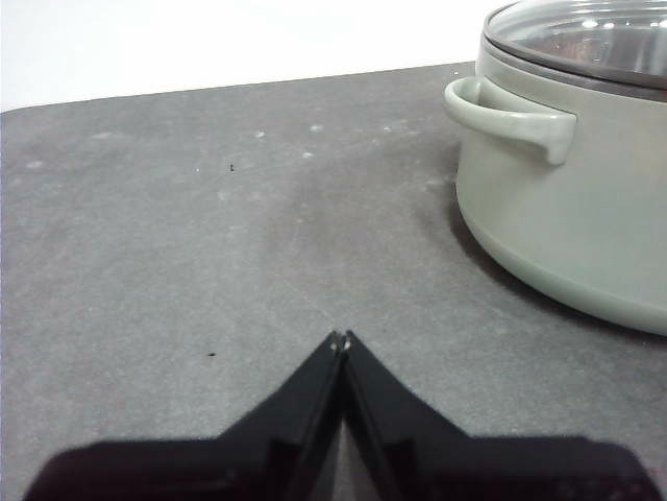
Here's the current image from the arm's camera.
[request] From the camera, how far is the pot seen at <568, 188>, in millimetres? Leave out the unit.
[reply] 227
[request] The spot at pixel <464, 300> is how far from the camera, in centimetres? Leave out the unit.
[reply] 30
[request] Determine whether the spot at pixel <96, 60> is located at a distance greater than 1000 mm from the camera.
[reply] no
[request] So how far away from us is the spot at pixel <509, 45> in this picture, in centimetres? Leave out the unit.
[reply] 24
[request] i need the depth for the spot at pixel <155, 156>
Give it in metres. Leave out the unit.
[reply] 0.50
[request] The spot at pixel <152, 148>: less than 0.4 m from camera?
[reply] no
